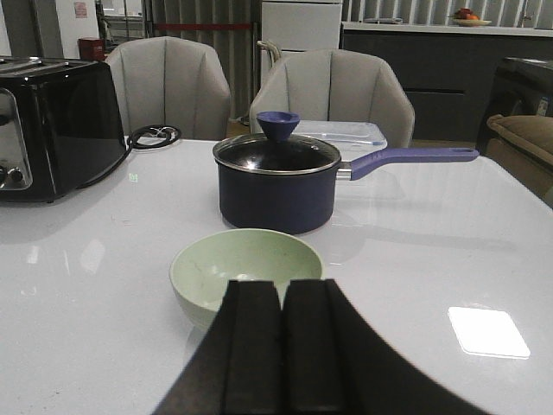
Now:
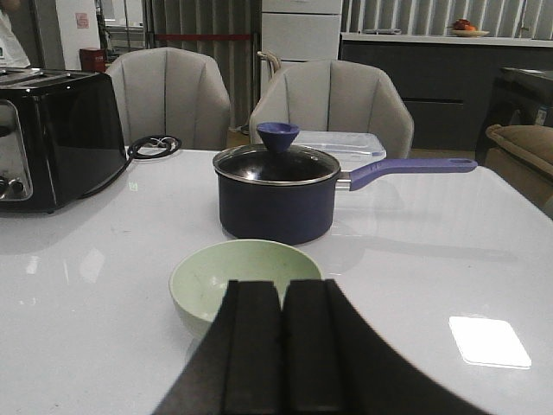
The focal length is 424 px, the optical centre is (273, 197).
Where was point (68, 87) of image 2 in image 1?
[67, 76]
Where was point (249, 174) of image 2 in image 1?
[249, 163]
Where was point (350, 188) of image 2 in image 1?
[351, 178]
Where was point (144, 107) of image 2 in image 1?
[144, 97]
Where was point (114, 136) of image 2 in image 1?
[113, 125]
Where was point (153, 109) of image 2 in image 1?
[152, 99]
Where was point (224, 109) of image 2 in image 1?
[223, 99]
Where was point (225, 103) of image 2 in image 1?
[225, 93]
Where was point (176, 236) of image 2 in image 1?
[176, 226]
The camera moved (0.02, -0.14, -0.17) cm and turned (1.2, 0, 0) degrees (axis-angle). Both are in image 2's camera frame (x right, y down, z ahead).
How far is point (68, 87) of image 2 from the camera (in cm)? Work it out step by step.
Same point in image 1: (67, 76)
Lens distortion: small
With the camera's turn undone = (67, 76) rotated by (-1.2, 0, 0) degrees = (68, 86)
Disparity in y = 86 - 87 = -1 px, too small to triangulate
Estimated depth ≈ 61.5 cm
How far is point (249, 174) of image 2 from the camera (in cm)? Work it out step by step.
Same point in image 1: (249, 163)
Lens distortion: small
With the camera's turn undone = (249, 163) rotated by (-1.2, 0, 0) degrees = (249, 172)
Disparity in y = 172 - 174 = -2 px, too small to triangulate
Estimated depth ≈ 56.6 cm
